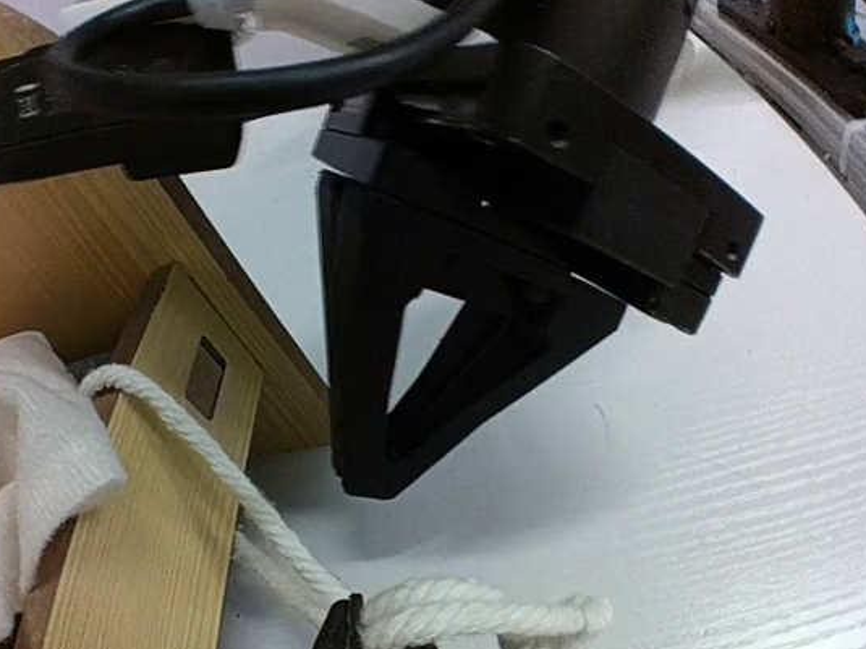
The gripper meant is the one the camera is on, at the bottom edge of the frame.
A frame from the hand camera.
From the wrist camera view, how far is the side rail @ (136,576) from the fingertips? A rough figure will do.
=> 5 centimeters
